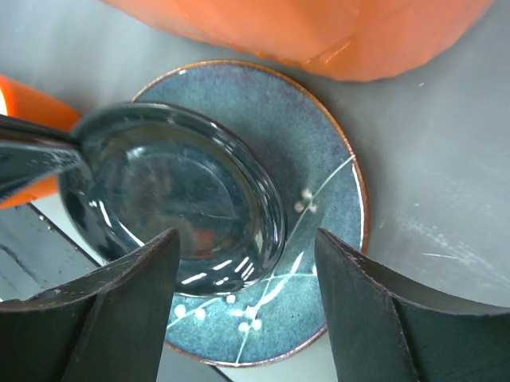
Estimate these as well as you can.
In the pointing direction, the distance still to close between the jaws and the orange bin near 24,103 is 5 inches.
The straight-line distance between the gripper tips and the blue-grey plate near 253,326 is 4 inches.
The TCP must translate sideways to align with the orange bin near 24,103, by 7 inches to the left.
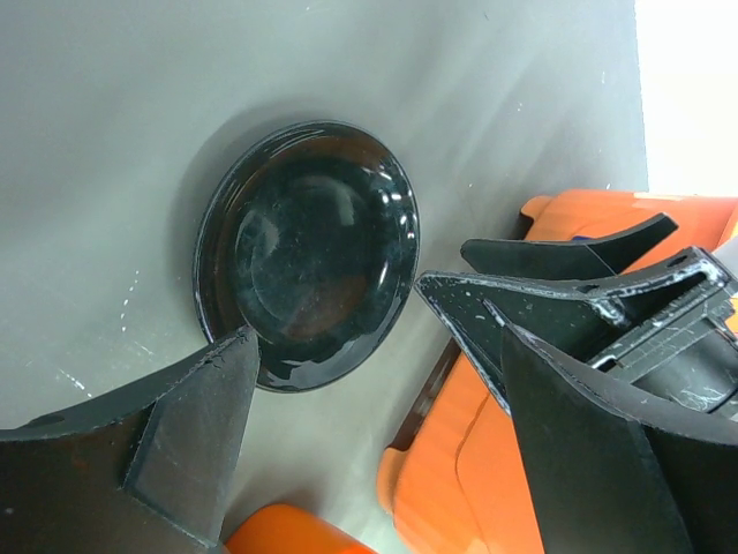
In the pointing direction, the distance still to close between the jaws and the round plate near 306,253 is 4 inches.
